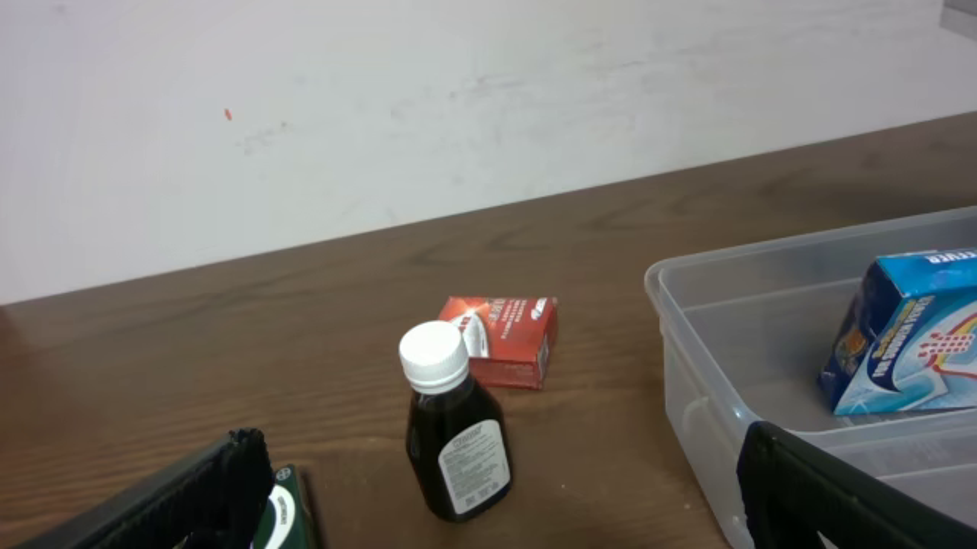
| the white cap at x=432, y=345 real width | 2.9 cm |
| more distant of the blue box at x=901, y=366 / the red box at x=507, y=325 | the red box |
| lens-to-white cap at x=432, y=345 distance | 22.1 cm |
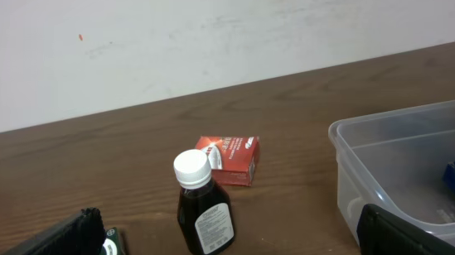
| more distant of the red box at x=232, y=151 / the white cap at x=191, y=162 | the red box |
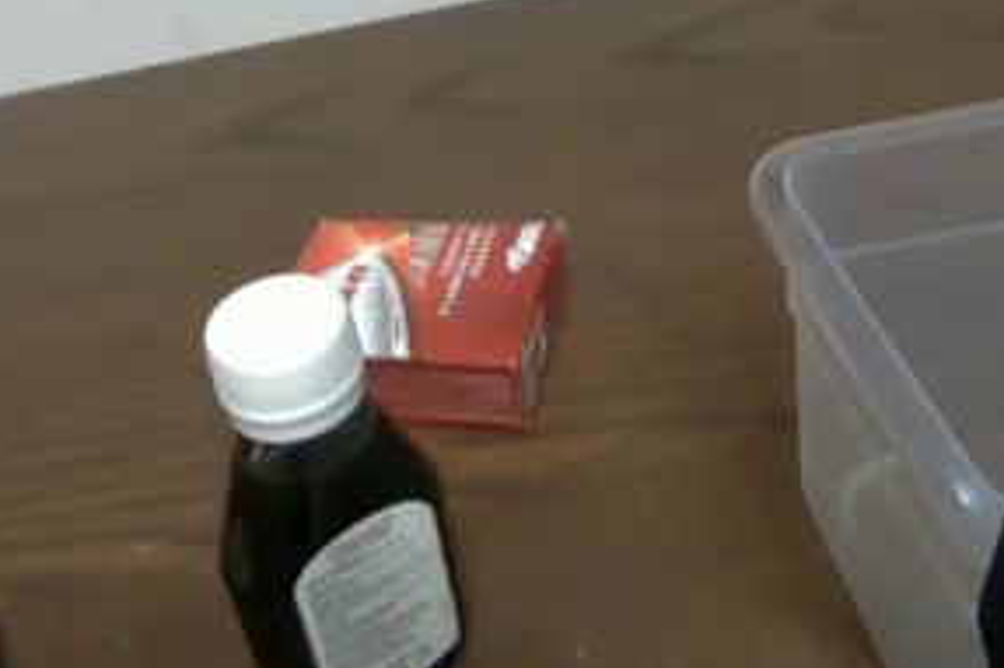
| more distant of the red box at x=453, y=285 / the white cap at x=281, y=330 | the red box |
